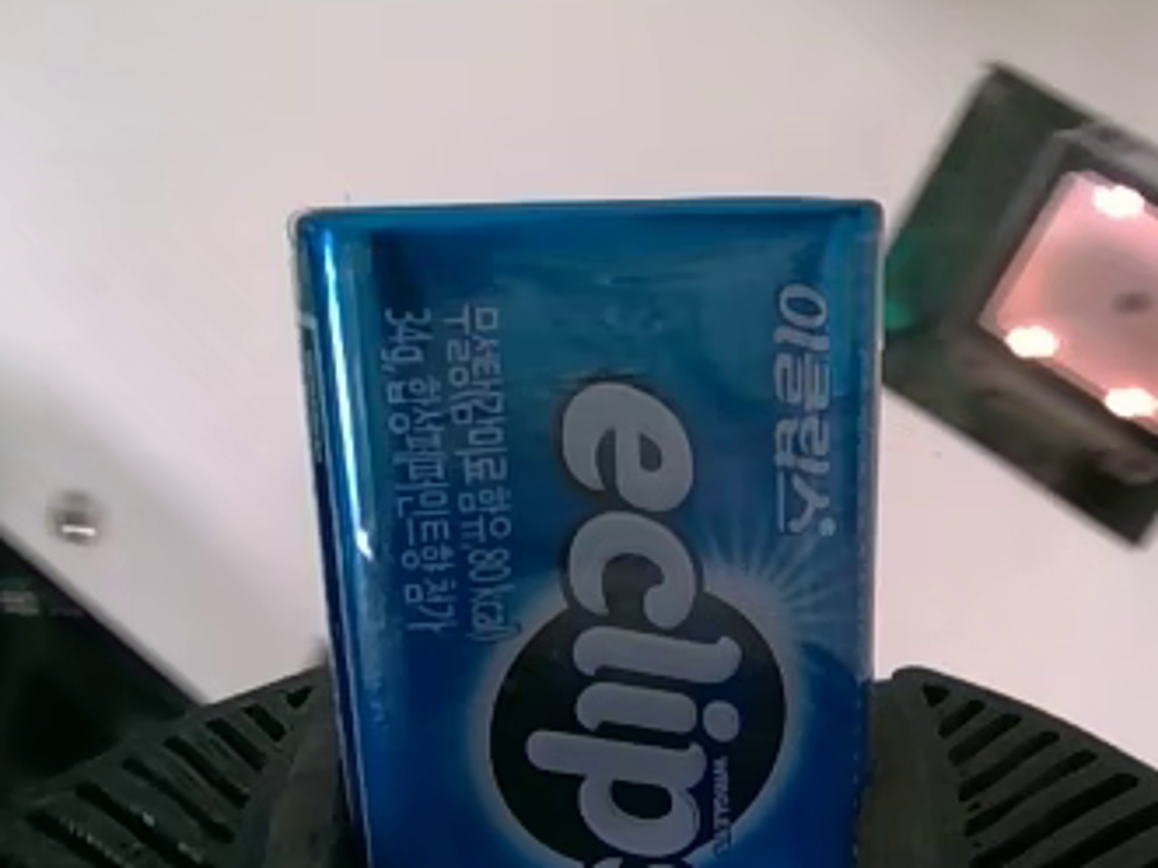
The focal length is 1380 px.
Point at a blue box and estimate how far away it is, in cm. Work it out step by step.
Location: (596, 411)
Endpoints: (343, 726), (864, 712)
Apparent size = √((864 - 343)² + (726 - 712)²) = 521 px
True size ≈ 3.7 cm
Distance = focal length × true size / apparent size = 1380 × 3.7 / 521 = 9.8 cm
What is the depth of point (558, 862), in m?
0.098
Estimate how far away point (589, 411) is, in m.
0.091
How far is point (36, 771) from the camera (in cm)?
40.7
